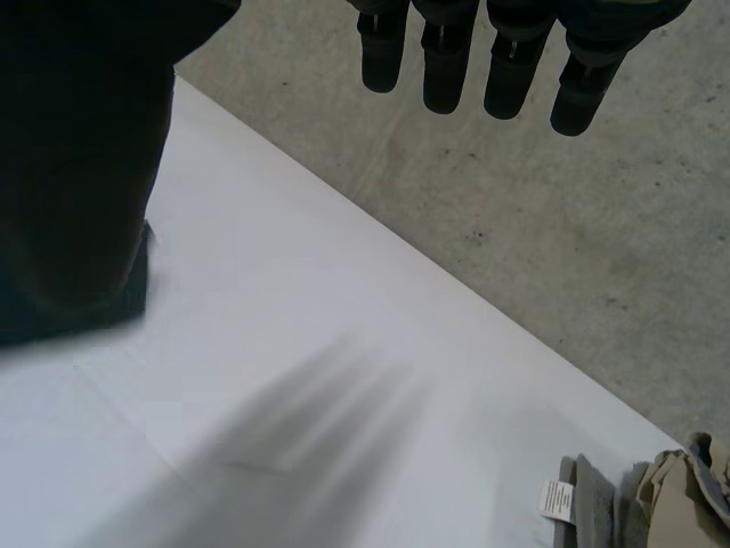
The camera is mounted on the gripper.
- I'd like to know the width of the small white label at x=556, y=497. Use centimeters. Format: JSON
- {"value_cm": 2.9}
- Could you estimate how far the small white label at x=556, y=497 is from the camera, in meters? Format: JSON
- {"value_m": 0.367}
